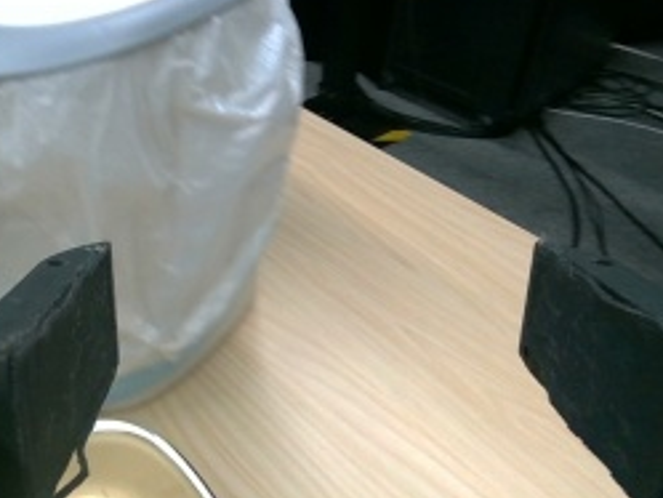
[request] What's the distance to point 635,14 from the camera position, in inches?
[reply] 83.8 inches
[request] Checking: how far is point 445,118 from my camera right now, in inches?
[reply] 74.9 inches
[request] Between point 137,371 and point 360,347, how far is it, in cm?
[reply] 16.0 centimeters
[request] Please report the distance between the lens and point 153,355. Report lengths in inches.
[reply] 12.4 inches
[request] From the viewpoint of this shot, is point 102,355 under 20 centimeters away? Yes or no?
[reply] yes
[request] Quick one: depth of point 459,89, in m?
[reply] 1.841 meters
